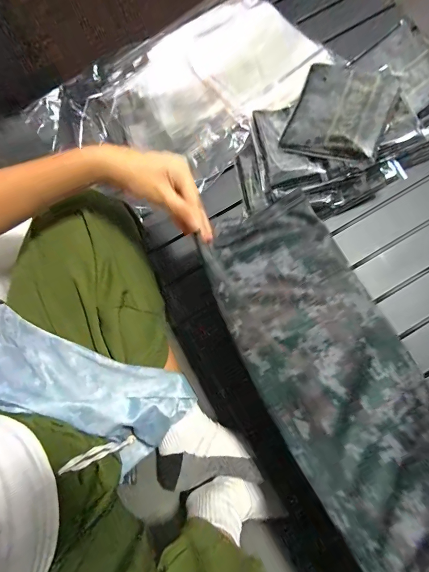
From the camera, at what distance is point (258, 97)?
19.59 inches

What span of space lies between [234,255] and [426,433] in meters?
0.32

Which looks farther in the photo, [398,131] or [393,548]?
[398,131]

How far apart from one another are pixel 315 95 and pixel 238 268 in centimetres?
27.6

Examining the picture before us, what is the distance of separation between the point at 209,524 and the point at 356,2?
0.86 meters

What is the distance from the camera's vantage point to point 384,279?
457 millimetres

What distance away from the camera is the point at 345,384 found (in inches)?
14.48

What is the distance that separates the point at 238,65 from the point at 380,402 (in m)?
0.56

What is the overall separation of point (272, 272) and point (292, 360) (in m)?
0.11

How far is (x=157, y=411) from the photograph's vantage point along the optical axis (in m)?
0.44

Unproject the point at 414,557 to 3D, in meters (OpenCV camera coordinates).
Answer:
(0.214, 0.290, 0.337)

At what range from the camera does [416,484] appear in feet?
1.19

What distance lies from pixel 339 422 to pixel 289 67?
1.708 ft

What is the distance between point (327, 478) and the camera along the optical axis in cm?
33.1

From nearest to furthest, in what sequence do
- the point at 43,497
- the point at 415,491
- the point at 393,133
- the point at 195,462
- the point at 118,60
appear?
the point at 43,497, the point at 415,491, the point at 393,133, the point at 195,462, the point at 118,60

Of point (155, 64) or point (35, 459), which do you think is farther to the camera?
point (155, 64)

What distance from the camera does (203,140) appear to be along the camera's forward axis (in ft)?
1.65

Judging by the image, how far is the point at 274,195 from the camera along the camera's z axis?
462 millimetres

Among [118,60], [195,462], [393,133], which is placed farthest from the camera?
[118,60]

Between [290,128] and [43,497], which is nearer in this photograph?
[43,497]

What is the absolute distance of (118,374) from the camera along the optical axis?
0.43m

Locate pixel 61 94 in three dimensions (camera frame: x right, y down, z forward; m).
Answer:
(-0.244, -0.306, 0.504)

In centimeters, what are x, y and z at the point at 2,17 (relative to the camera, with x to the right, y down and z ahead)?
(-28.0, -35.5, 41.7)
